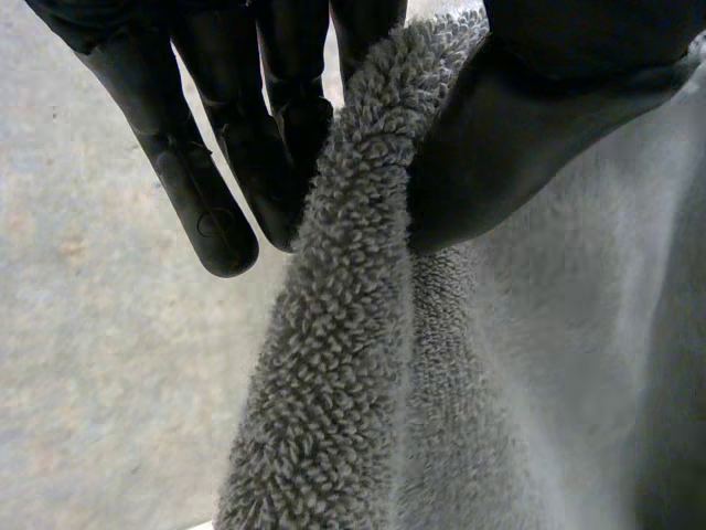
Tell me whether pixel (44, 274) is closer to the camera than pixel (241, 359).
yes
What is the depth value of pixel (122, 468)? No need to be exact. Spell it out.
fifty-seven centimetres
what depth is pixel (119, 442) at
No need to be exact. Spell it out.
fifty-eight centimetres
Tell me the distance from the viewpoint to pixel (205, 275). No need to be exact. Spell it out.
sixty-four centimetres
Give the depth of pixel (79, 188) relative to the camera. No need to be exact. Spell it out.
fifty-seven centimetres
In this picture, how far from the camera is pixel (36, 98)? No need to be exact. Spell it out.
fifty-five centimetres
